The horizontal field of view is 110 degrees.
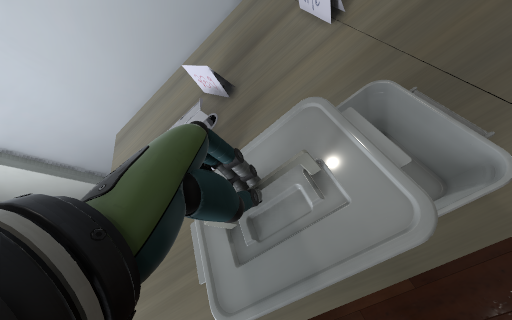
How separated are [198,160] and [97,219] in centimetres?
5.7

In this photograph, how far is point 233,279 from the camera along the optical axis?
0.214 meters

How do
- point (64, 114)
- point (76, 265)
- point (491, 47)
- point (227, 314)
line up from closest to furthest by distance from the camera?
1. point (76, 265)
2. point (227, 314)
3. point (491, 47)
4. point (64, 114)

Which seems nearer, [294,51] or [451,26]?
[451,26]

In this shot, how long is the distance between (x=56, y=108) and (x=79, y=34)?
481 millimetres

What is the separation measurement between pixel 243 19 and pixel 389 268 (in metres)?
1.006

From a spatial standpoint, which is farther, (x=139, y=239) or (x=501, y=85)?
(x=501, y=85)

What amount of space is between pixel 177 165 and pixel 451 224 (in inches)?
14.64

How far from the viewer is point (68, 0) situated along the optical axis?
2.585 ft

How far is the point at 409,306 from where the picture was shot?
751 millimetres

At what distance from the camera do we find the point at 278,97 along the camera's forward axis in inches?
20.92

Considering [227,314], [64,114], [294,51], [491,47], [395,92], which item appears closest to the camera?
[227,314]

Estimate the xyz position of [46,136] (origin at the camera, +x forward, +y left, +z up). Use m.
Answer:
(1.160, 1.339, 0.150)

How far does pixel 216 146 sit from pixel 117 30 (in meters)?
1.198

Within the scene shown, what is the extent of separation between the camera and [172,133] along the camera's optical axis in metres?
0.112

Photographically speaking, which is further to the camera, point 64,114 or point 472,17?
point 64,114

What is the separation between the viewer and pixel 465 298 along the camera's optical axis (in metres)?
0.685

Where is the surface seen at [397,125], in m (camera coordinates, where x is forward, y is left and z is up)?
(0.298, -0.232, 0.057)

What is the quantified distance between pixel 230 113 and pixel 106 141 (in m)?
1.228

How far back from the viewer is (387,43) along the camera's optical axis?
1.350 ft

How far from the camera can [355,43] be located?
1.499ft

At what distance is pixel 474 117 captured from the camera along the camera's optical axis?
28.8 cm

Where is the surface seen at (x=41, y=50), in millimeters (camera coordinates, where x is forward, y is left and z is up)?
(871, 1029, 525)
